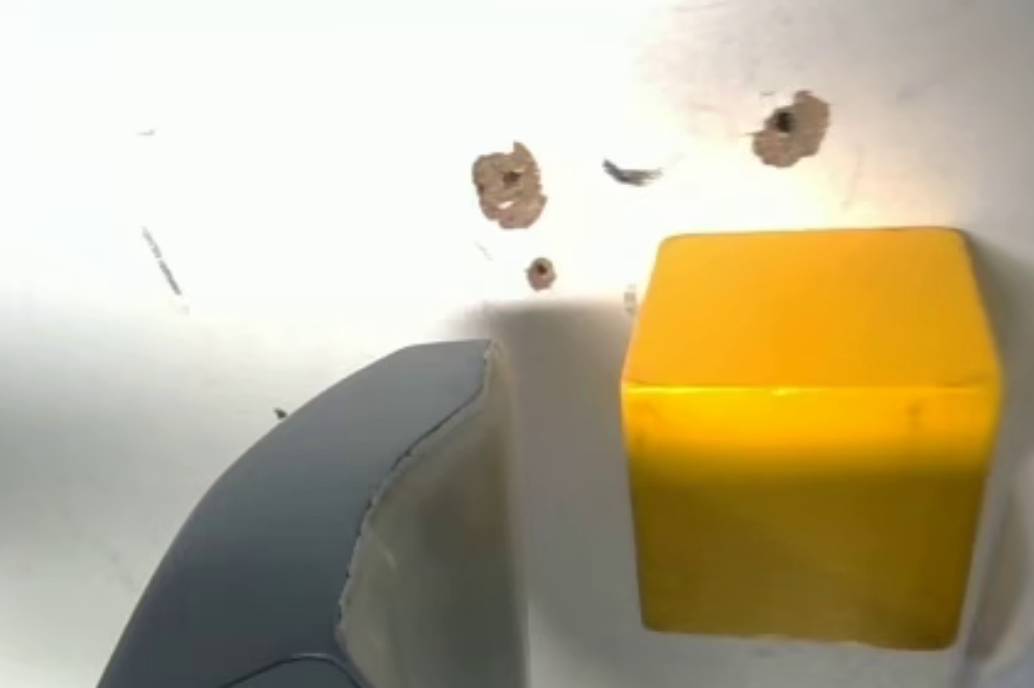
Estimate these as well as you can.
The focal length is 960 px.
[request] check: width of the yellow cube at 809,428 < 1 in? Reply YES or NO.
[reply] NO
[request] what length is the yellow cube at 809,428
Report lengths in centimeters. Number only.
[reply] 5.3
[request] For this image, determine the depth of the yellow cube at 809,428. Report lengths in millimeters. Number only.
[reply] 99
